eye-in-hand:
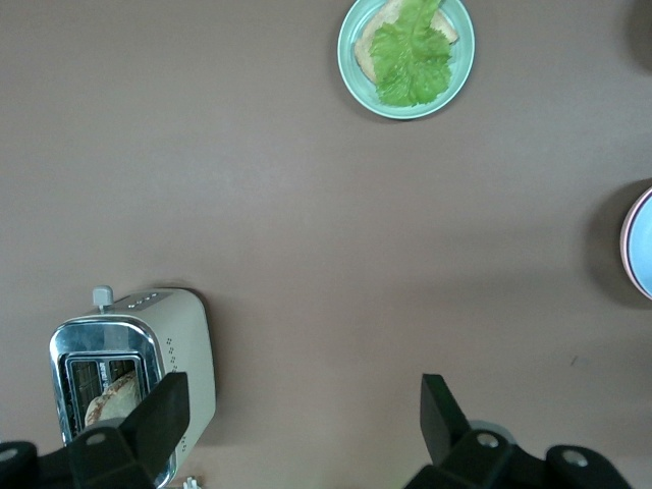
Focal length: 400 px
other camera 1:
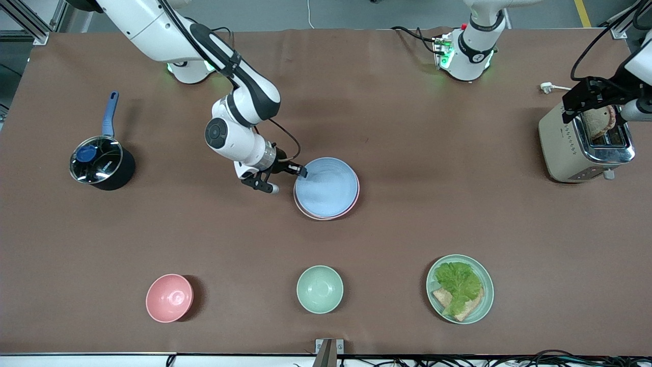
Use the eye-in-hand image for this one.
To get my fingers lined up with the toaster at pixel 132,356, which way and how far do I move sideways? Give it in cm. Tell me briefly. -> Maybe 23.9 cm left.
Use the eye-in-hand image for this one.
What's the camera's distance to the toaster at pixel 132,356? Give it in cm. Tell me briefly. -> Around 49.7 cm.
